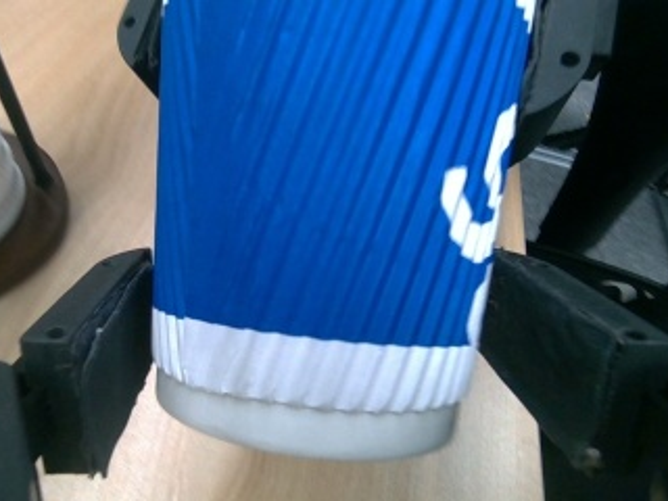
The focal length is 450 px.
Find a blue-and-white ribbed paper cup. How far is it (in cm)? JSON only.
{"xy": [339, 111], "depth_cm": 5.7}
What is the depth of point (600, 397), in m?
0.066
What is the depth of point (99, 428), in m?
0.070
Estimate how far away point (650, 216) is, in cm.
119.5
